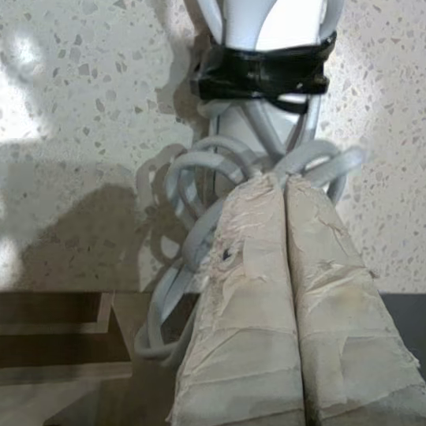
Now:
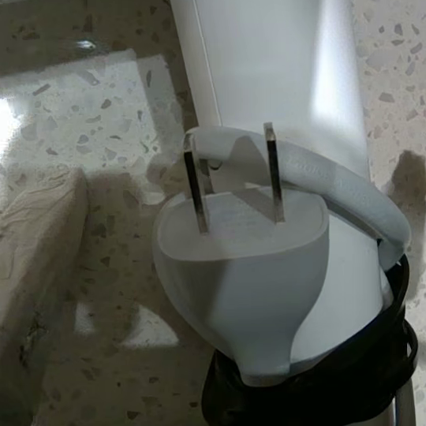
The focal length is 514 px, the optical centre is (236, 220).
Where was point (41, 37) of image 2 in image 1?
out of view
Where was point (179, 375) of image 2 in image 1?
[174, 96]
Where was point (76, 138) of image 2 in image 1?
out of view
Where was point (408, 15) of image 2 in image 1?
out of view
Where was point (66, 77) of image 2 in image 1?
out of view
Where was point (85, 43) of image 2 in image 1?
out of view
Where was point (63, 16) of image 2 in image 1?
out of view
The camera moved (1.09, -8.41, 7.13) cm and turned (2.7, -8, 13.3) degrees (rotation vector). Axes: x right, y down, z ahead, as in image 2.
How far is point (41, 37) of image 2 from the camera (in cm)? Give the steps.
Same point in image 1: out of view, so can't triangulate
Estimated depth ≈ 11.4 cm
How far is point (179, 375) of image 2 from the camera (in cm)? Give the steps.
Same point in image 1: (174, 96)
Lens distortion: small
Without the rotation = (174, 96) rotated by (-2.7, 8, -13.3) degrees = (222, 131)
Disparity in y = 131 - 375 = -244 px
Pixels from centre = 131 - 220 = -89 px
Depth = (focal length × move down - pixels from centre × move ahead) / disparity = (514 × (-8.41) - (-89) × 7.13) / (-244) = (-4322.74 - (-634.57)) / (-244) = -3688.17 / (-244) = 15.1 cm
